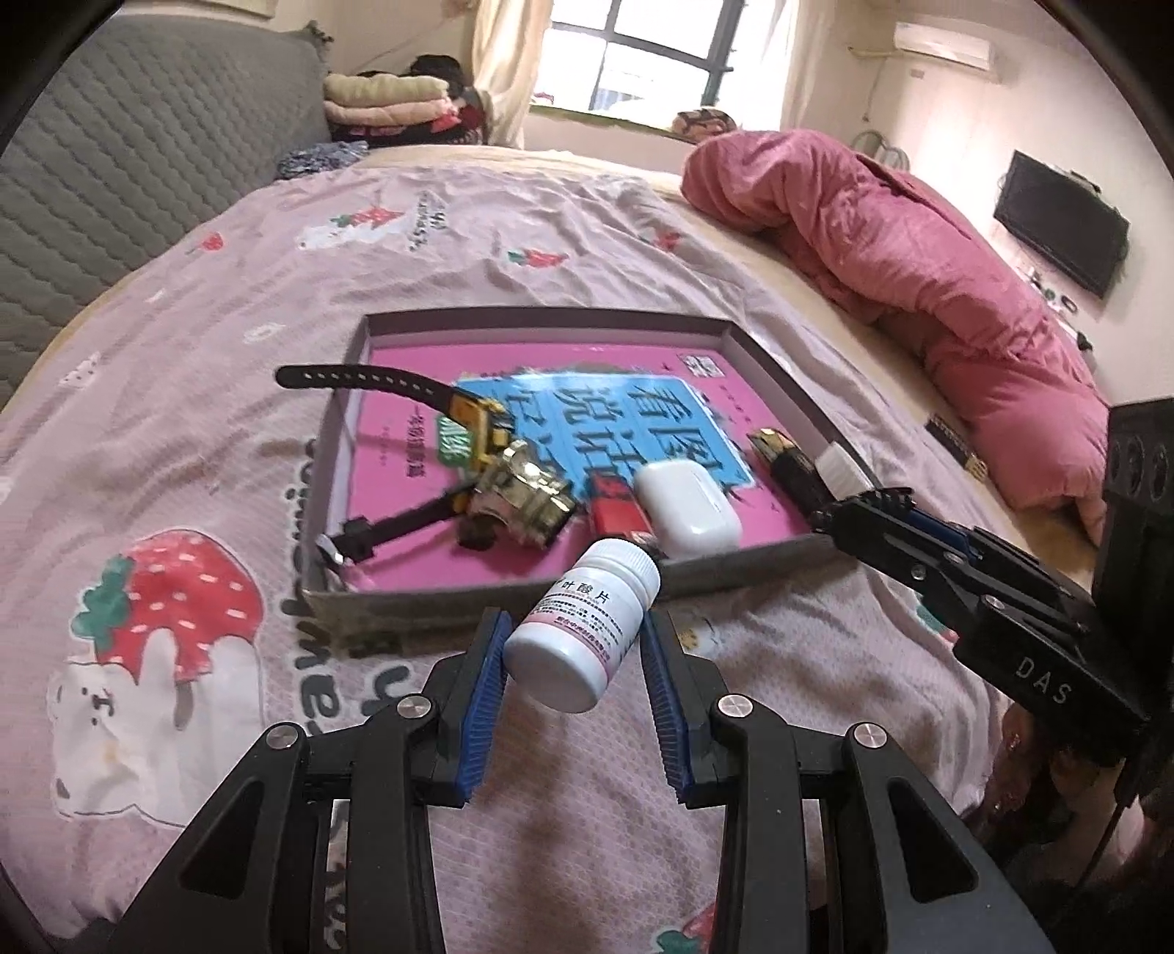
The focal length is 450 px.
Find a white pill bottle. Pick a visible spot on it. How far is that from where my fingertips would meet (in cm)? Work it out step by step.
Where the fingertips would meet: pixel (579, 621), depth ≈ 13.1 cm
White pill bottle: pixel (564, 654), depth ≈ 9.6 cm
Ahead = object depth − fingertip depth = 9.6 − 13.1 = -3.5 cm
Right of the fingertips ≈ -0.3 cm
Down from the fingertips ≈ -0.2 cm
Total distance = √(ahead² + right² + down²) = √((-3.5)² + (-0.3)² + (-0.2)²) = 3.5 cm
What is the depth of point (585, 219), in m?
0.562
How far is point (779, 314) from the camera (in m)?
0.449
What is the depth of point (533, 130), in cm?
202.3
